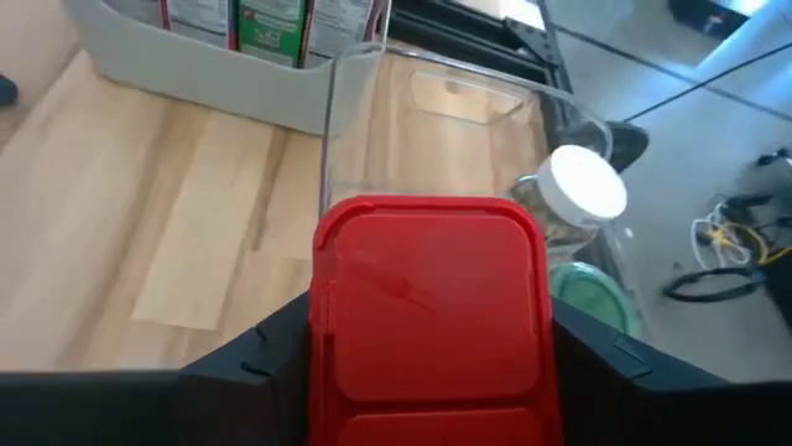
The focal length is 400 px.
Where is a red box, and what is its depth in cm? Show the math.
Location: (431, 309)
Endpoints: (309, 320), (551, 320)
Size in pixels = 551 − 309 = 242 px
Real size ≈ 4.7 cm
Distance from the camera = focal length × real size ÷ size in pixels = 400 × 4.7 ÷ 242 = 7.8 cm
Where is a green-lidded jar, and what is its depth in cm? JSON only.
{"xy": [592, 297], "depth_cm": 17.3}
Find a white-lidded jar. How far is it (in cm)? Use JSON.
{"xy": [582, 186], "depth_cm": 19.4}
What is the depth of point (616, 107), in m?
2.195
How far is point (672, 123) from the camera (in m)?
2.298
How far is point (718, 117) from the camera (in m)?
2.544
